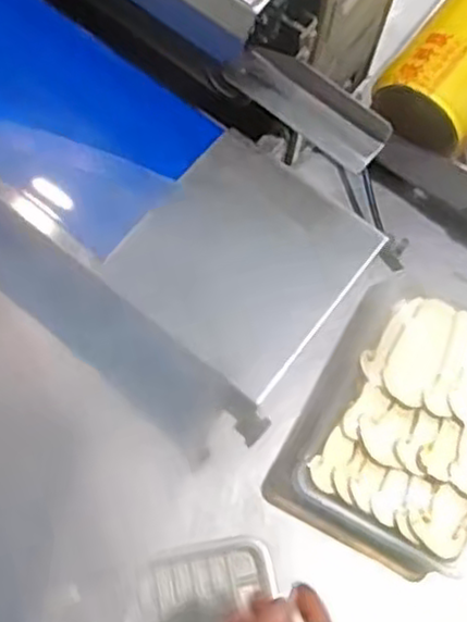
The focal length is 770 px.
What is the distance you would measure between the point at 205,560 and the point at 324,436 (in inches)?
5.43

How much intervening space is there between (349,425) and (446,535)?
104mm

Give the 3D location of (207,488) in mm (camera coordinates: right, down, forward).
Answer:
(-22, 146, 636)

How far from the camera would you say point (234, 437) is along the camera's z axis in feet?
2.125

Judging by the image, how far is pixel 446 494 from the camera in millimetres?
580

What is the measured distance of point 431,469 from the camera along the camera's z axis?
0.584 metres

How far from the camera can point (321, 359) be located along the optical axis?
66.9 centimetres

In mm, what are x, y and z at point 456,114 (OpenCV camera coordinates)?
(188, -166, 646)

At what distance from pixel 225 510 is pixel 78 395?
0.173 m

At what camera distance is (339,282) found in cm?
53.2

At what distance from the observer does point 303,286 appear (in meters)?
0.530

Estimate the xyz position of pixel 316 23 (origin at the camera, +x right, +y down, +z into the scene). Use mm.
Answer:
(56, -197, 521)

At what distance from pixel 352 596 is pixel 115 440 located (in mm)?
239

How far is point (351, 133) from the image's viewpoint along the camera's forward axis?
0.533m

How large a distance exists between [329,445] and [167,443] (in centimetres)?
14.9

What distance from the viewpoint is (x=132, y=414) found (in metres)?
0.678

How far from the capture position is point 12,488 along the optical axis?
671 mm
